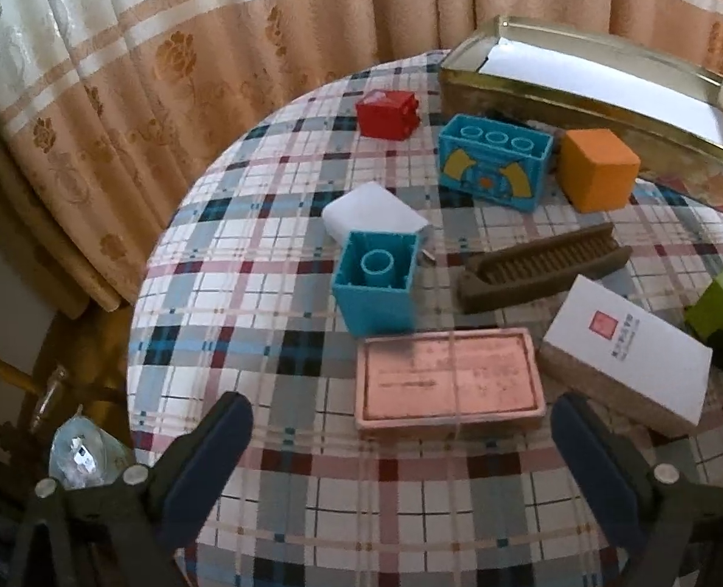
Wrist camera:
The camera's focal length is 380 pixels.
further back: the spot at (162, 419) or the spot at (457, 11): The spot at (457, 11).
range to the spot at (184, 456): 74 millimetres.
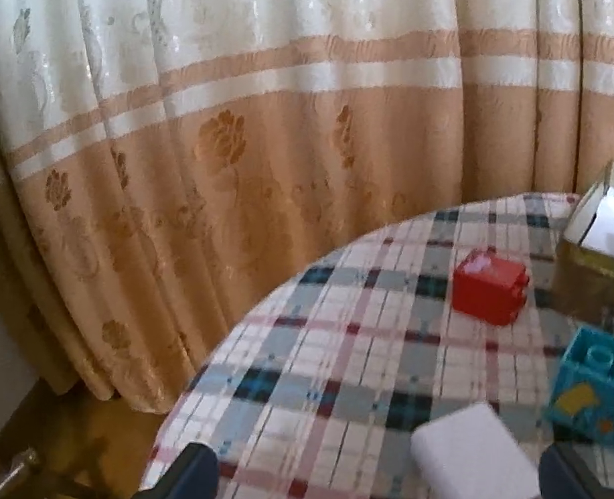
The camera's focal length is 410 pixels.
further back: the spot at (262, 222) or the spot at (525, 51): The spot at (262, 222).
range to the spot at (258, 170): 601 millimetres.
